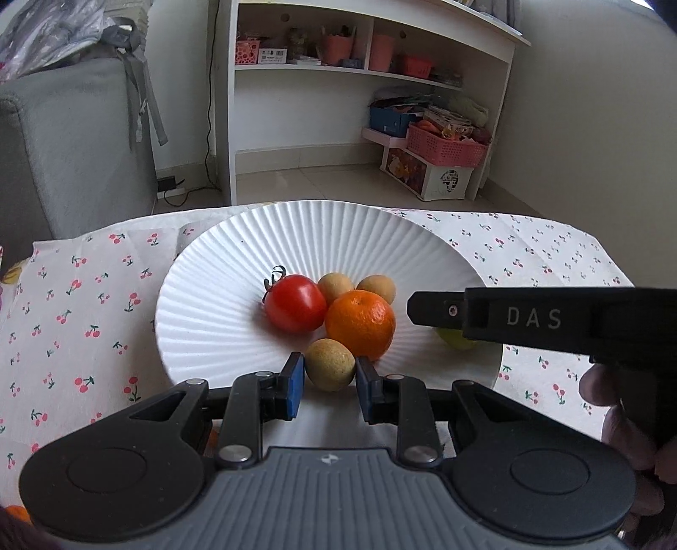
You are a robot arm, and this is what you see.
Who is nearer to the camera, pixel (364,118) or pixel (257,98)?
pixel (257,98)
Need depth of pixel (414,236) from the camera. Answer in centimetres. Number only.
25
Farther one, pixel (516,61) or pixel (286,251)?
pixel (516,61)
